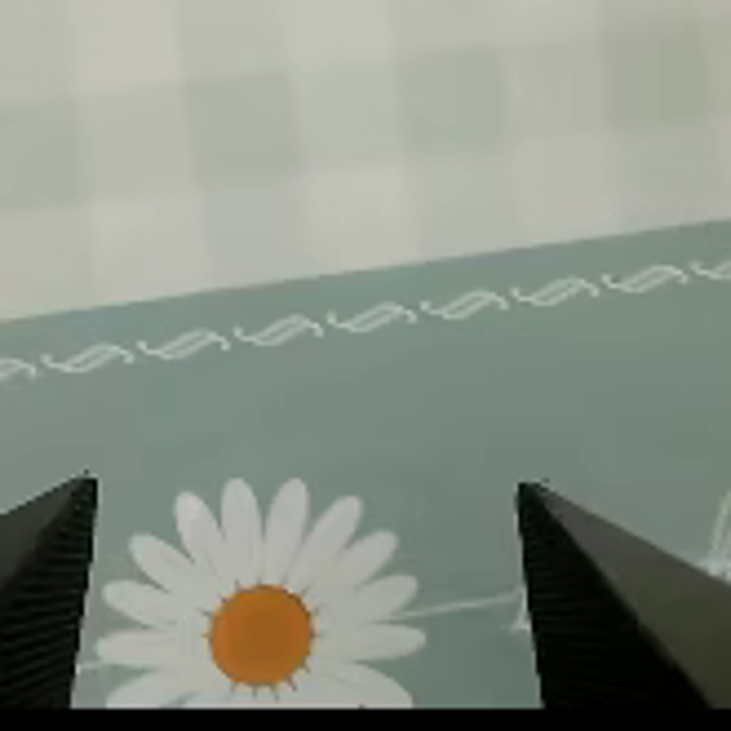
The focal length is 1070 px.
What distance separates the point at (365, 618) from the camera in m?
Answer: From the viewpoint of this photo, the point at (365, 618) is 0.398 m away.
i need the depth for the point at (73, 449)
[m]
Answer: The estimated depth of the point at (73, 449) from the camera is 0.383 m.
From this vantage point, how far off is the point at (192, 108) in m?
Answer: The point at (192, 108) lies at roughly 0.384 m from the camera.
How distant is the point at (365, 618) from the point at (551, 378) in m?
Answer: The real-world distance between the point at (551, 378) and the point at (365, 618) is approximately 0.114 m.
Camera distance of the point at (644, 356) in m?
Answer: Judging by eye, the point at (644, 356) is 0.408 m from the camera.
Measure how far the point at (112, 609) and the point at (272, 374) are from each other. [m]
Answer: The Euclidean distance from the point at (112, 609) to the point at (272, 374) measures 0.104 m.
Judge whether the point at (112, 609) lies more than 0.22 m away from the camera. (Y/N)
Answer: Y
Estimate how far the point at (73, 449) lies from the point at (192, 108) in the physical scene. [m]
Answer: From the point at (192, 108) to the point at (73, 449) it is 0.132 m.
